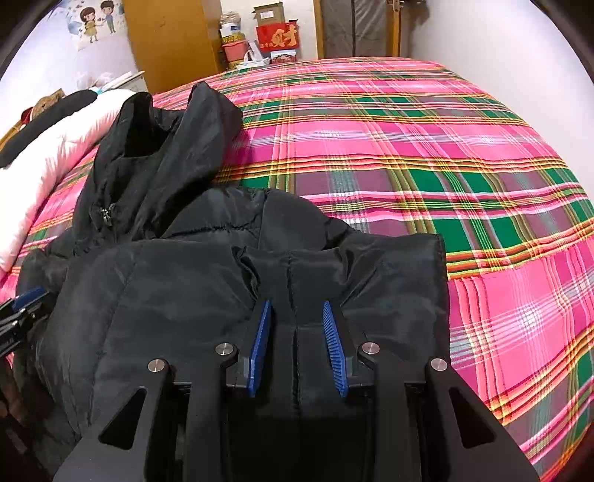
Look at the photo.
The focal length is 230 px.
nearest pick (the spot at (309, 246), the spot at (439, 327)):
spot at (439, 327)
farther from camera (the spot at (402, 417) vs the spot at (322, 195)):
spot at (322, 195)
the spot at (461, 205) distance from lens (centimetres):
19.0
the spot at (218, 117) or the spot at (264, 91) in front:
spot at (218, 117)
